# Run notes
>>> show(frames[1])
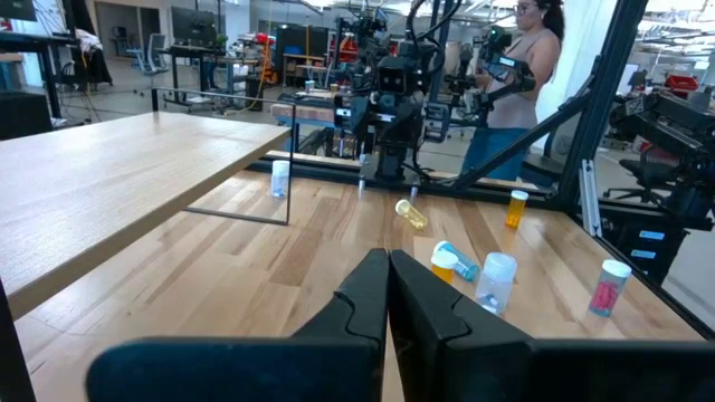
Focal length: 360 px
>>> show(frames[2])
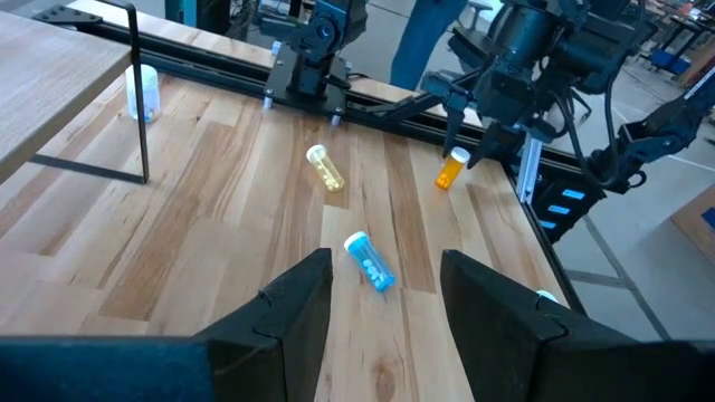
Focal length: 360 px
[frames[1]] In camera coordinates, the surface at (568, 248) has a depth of 575mm.
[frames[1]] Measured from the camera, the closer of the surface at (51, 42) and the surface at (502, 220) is the surface at (502, 220).
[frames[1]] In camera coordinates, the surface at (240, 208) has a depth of 586mm.
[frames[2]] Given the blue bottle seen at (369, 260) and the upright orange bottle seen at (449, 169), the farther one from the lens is the upright orange bottle.
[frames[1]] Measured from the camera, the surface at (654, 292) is 474mm away.
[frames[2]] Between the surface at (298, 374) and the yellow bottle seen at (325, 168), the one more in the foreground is the surface at (298, 374).
